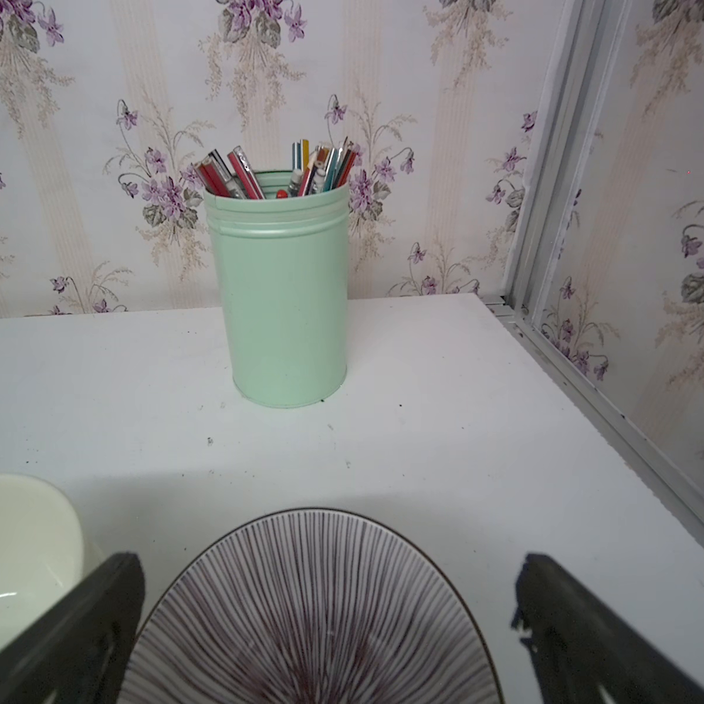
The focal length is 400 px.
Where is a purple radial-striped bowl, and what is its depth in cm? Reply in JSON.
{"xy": [312, 612], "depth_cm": 16.5}
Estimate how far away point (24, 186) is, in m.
0.430
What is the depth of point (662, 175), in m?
0.341
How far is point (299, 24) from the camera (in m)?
0.383
